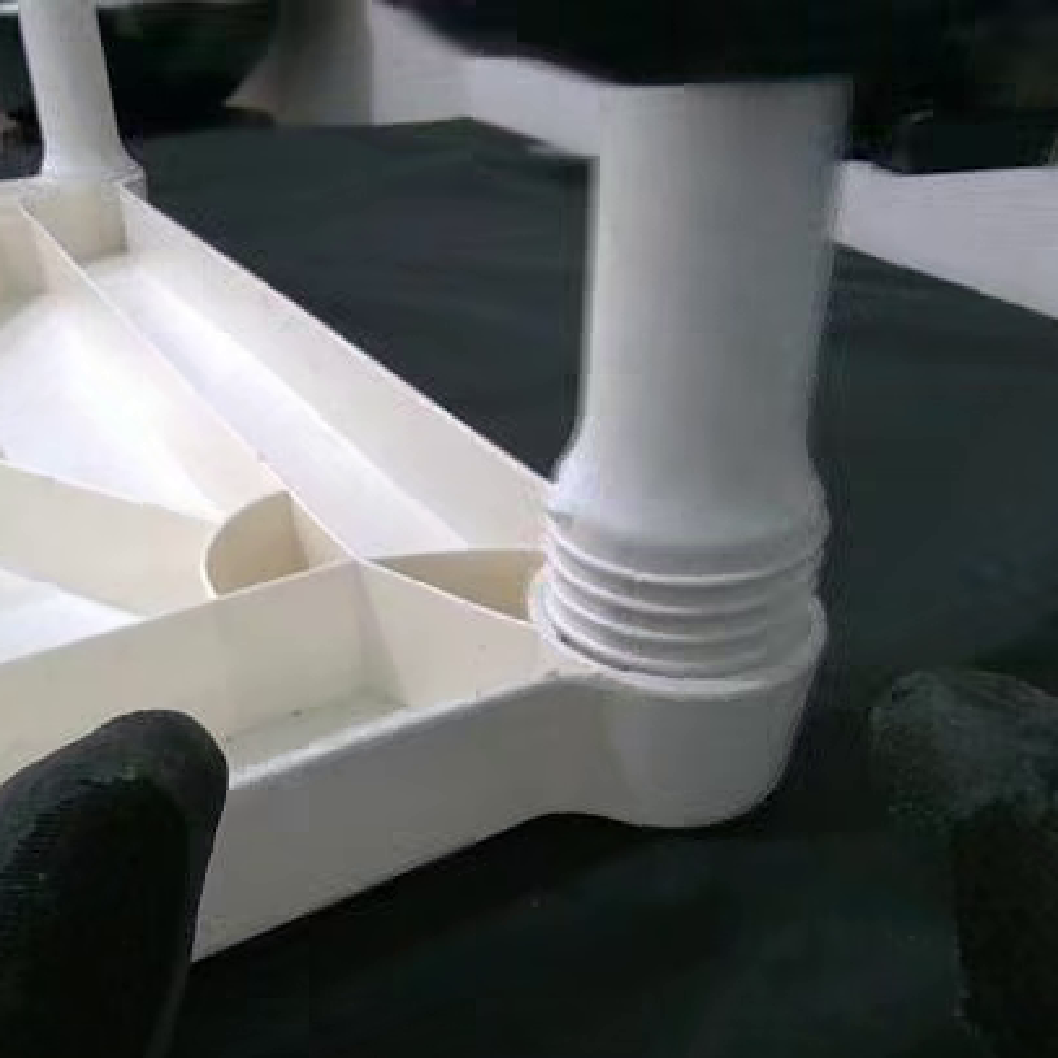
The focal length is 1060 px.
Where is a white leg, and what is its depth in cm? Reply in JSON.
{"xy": [79, 157], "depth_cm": 53.2}
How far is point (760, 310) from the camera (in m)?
0.155
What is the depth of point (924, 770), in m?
0.089
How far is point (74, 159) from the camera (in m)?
0.531
